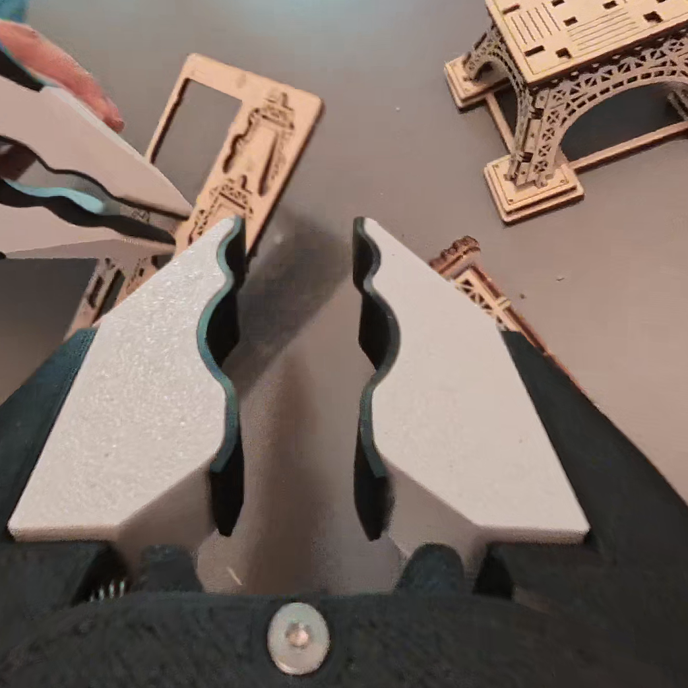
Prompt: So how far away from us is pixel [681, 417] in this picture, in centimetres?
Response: around 14.2 cm

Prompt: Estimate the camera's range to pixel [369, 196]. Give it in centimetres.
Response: around 20.8 cm

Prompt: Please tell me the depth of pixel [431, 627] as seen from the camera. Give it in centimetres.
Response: around 5.6 cm

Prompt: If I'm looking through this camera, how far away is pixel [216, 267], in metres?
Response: around 0.106 m

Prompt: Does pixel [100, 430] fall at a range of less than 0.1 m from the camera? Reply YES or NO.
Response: YES

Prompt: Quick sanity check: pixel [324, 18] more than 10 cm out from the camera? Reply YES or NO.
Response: YES

